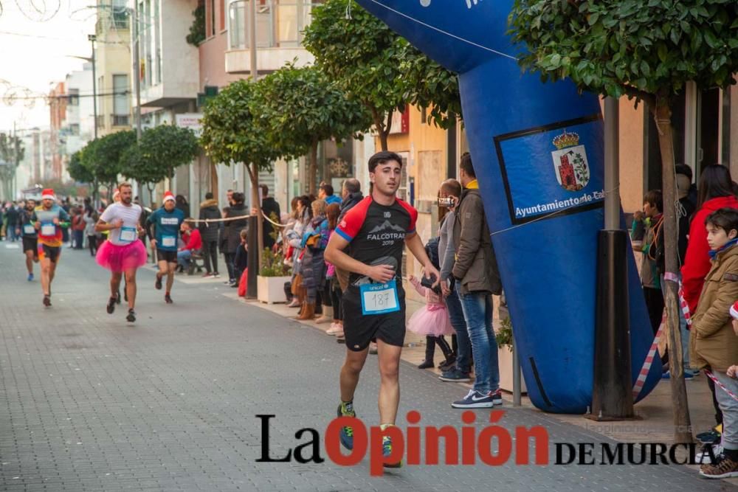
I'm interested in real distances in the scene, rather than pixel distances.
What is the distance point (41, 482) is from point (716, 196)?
505 cm

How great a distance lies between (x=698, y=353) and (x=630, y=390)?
1.87 metres

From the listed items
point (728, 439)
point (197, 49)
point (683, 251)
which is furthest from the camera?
point (197, 49)

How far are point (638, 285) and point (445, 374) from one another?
7.86 ft

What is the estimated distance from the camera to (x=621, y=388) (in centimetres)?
912

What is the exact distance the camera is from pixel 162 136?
37250 mm

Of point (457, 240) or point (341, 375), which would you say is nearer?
point (341, 375)

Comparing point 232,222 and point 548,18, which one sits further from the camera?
point 232,222

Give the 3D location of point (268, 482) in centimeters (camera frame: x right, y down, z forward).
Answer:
(-60, 141, 720)

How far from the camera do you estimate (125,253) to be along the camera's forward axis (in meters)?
17.8

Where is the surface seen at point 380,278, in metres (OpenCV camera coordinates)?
(0.07, 0.21, 7.73)

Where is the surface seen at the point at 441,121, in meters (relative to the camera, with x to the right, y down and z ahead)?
(0.77, -1.33, 12.82)

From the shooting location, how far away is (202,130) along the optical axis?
73.1ft

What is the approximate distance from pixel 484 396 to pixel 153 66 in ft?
127

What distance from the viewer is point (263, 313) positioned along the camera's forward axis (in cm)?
1844

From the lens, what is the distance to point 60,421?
9.34 metres

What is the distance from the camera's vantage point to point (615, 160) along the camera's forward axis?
905 centimetres

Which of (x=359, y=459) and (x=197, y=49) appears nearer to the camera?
(x=359, y=459)

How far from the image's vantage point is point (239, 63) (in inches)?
1169

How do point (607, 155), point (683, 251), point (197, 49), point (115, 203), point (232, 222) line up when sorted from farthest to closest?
point (197, 49), point (232, 222), point (115, 203), point (683, 251), point (607, 155)

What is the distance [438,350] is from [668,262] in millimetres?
5750

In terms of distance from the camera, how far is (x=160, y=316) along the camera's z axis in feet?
60.5

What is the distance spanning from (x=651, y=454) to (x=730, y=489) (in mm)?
971
